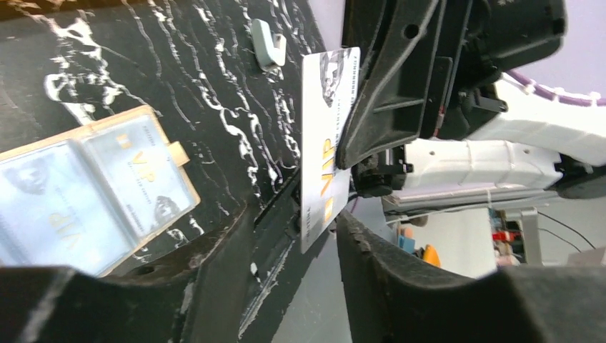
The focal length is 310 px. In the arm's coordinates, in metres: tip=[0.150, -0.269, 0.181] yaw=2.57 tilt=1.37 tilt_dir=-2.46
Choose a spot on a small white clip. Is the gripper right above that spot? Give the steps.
Small white clip: at (268, 39)
Going straight down, the gripper lands at: (292, 211)
Offset right in the picture ≈ 0.149 m (measured parallel to the ground, though from here the point appears left of the landing spot)
Offset up in the picture ≈ 0.284 m
Picture right, in the arm's axes = (cos(yaw), sin(yaw)) = (cos(2.57), sin(2.57)) = (-0.841, 0.541)
Picture up, in the arm's axes = (-sin(yaw), cos(yaw)) = (-0.541, -0.841)
Move = offset right × picture right + offset up × picture up = 0.149 × (-0.841, 0.541) + 0.284 × (-0.541, -0.841) = (-0.279, -0.158) m
Goal = tip + move = (0.150, -0.269) + (-0.279, -0.158) = (-0.129, -0.427) m
Distance to move = √((-0.279)² + (-0.158)²) = 0.321 m
Lined up (within 0.02 m)? 0.321 ≥ 0.02, so no
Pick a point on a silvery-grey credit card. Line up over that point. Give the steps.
Silvery-grey credit card: at (326, 143)
Going straight down, the gripper lands at: (292, 211)
Offset right in the picture ≈ -0.010 m (measured parallel to the ground, though from here the point appears right of the landing spot)
Offset up in the picture ≈ 0.025 m
Picture right, in the arm's axes = (cos(yaw), sin(yaw)) = (cos(2.57), sin(2.57)) = (-0.841, 0.541)
Picture up, in the arm's axes = (-sin(yaw), cos(yaw)) = (-0.541, -0.841)
Move = offset right × picture right + offset up × picture up = -0.010 × (-0.841, 0.541) + 0.025 × (-0.541, -0.841) = (-0.005, -0.026) m
Goal = tip + move = (0.150, -0.269) + (-0.005, -0.026) = (0.145, -0.295) m
Distance to move = √((-0.005)² + (-0.026)²) = 0.026 m
Lined up already (within 0.02 m)? 0.026 ≥ 0.02, so no
